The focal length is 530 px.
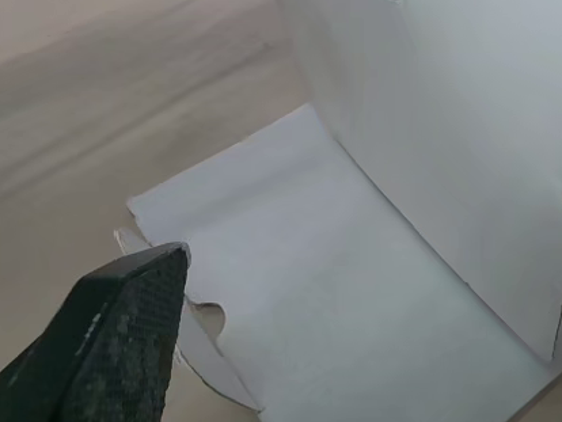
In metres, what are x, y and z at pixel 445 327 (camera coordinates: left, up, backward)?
(-0.041, -0.029, -0.130)

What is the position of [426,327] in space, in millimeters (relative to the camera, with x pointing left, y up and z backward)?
(-37, -30, -132)

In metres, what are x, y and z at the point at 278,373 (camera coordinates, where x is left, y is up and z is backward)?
(0.000, -0.041, -0.136)

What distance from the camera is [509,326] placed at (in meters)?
0.125

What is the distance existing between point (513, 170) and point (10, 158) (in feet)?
0.757

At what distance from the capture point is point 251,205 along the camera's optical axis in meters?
0.183

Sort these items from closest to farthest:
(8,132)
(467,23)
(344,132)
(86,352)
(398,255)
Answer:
(86,352) → (467,23) → (398,255) → (344,132) → (8,132)

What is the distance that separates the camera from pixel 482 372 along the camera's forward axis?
0.393ft

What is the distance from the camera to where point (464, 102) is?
4.09 inches

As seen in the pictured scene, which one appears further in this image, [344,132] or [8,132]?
[8,132]

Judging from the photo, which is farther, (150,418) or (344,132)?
(344,132)

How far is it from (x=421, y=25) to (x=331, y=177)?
0.259 feet

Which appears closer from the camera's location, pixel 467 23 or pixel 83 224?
pixel 467 23

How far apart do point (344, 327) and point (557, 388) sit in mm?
53

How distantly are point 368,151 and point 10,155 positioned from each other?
6.95 inches

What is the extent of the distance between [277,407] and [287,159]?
93mm

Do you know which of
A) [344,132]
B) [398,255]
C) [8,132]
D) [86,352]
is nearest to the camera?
[86,352]

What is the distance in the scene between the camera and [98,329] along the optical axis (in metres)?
0.067

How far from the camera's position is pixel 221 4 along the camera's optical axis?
311mm

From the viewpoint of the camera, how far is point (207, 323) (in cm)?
15.4

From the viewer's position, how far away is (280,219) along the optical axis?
0.572ft

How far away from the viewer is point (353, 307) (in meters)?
0.143

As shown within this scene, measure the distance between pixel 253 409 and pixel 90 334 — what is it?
7.5 cm
